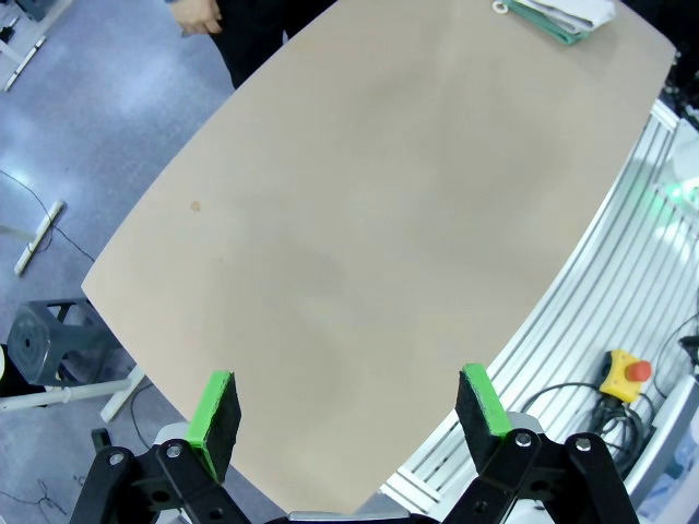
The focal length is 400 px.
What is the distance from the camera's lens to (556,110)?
56.6cm

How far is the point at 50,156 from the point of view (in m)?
1.755

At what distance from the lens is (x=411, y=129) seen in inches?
23.02

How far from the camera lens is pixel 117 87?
1.760 metres

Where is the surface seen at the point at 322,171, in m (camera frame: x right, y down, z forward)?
(-0.039, -0.147, 0.588)

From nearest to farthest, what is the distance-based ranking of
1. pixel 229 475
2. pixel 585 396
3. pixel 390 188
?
pixel 390 188
pixel 585 396
pixel 229 475

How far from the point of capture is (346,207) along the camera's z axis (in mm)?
576

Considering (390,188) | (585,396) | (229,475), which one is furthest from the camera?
(229,475)

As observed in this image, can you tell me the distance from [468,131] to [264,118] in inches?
12.97

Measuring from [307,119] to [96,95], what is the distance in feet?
6.387

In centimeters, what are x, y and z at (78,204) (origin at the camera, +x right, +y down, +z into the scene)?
(-137.7, -32.8, 167.0)

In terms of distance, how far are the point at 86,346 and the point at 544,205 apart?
1.596 metres

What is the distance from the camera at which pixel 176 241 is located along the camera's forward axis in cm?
59.8

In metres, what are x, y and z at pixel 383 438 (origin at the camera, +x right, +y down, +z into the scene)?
(0.049, 0.237, 0.519)

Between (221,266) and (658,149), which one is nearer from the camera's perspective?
(221,266)

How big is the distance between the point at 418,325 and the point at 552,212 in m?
0.267

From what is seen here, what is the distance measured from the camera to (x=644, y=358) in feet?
2.011

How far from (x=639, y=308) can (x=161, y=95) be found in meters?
2.083

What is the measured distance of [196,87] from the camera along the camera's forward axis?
1.681 meters

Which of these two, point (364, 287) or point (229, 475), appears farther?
point (229, 475)

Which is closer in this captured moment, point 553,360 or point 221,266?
point 221,266

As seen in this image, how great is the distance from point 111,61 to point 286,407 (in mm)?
2304

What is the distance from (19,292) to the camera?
1652mm
